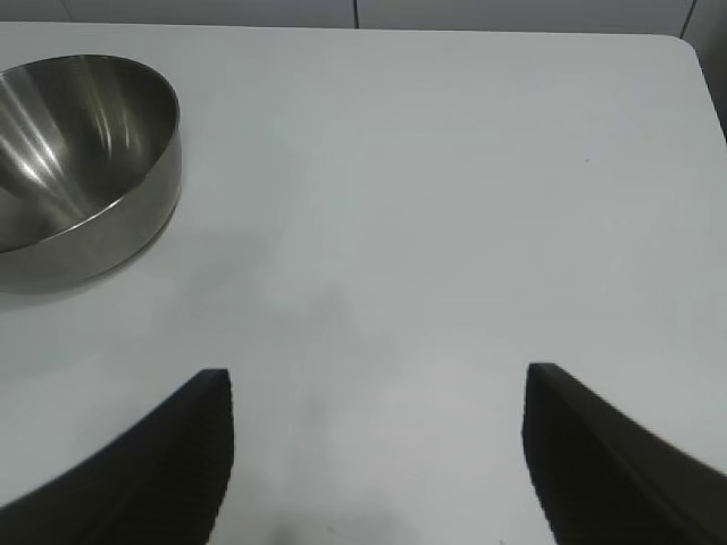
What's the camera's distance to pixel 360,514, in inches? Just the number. 10.5
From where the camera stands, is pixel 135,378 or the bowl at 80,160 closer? pixel 135,378
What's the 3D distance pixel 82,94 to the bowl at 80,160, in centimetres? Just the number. 4.6
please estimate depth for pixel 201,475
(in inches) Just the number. 4.0
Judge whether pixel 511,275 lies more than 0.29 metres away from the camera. Yes
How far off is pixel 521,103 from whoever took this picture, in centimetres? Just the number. 48.4
